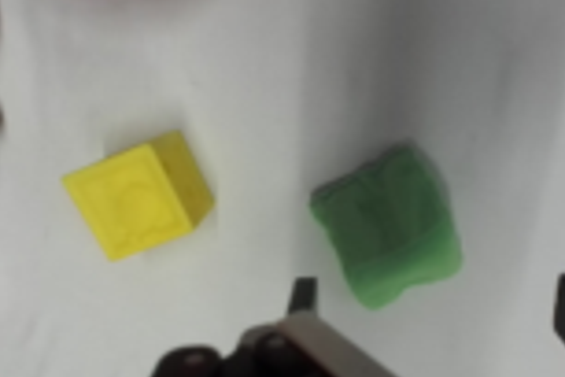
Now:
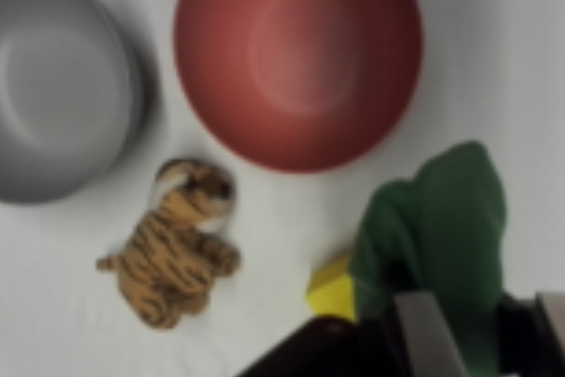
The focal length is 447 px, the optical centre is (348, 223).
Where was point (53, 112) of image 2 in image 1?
out of view
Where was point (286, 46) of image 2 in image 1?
out of view
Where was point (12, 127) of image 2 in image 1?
out of view
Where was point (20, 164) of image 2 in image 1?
out of view
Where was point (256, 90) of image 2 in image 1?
out of view
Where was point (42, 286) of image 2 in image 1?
out of view
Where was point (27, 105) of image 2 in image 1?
out of view
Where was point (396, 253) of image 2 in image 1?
moved
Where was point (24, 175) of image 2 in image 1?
out of view
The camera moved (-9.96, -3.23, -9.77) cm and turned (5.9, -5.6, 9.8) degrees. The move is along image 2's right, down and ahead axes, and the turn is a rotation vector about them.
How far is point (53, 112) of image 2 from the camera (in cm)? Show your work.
Same point in image 1: out of view, so can't triangulate
Estimated depth ≈ 37.4 cm
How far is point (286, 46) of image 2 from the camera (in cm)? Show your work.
Same point in image 1: out of view, so can't triangulate
Estimated depth ≈ 35.9 cm
